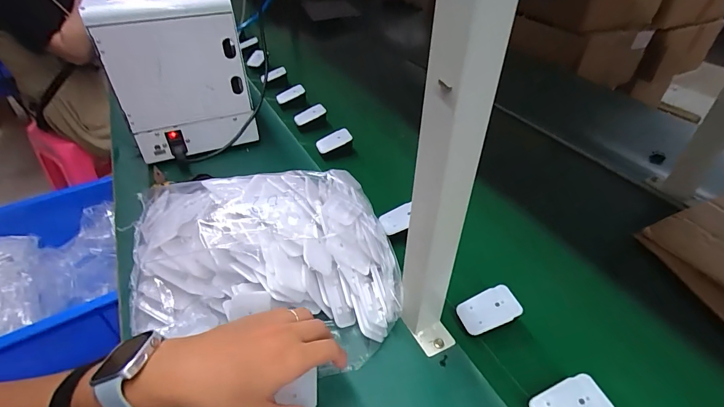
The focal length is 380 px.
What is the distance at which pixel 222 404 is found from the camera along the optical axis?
29.2 centimetres

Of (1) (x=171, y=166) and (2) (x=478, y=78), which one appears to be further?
(1) (x=171, y=166)

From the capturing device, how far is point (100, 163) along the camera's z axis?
135.2cm

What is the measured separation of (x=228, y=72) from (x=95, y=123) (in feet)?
2.842

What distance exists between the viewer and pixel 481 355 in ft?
1.422

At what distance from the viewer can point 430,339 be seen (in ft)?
1.466

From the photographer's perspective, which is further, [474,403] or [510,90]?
[510,90]

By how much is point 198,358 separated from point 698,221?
0.706 meters

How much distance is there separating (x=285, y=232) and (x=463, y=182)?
217 mm

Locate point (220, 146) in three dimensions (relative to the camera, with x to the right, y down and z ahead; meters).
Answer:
(-0.271, -0.109, 0.735)

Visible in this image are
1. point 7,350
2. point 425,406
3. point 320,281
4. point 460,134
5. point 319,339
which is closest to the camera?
point 460,134

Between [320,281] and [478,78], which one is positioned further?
[320,281]

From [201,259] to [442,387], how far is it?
0.309 meters

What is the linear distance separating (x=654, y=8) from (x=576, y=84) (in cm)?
44.8

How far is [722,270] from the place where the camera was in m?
0.529

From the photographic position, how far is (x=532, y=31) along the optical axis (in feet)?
4.068

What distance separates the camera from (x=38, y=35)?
113.2 cm

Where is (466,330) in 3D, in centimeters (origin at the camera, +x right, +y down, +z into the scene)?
(12.3, 14.8, 44.8)

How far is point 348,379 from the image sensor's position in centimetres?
41.3

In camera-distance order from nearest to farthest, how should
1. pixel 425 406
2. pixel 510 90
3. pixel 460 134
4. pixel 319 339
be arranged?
pixel 460 134 → pixel 319 339 → pixel 425 406 → pixel 510 90

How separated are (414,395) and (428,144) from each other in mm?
264

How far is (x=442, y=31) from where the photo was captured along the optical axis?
9.81 inches

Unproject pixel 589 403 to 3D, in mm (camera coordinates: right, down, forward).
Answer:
(218, 191, 366)
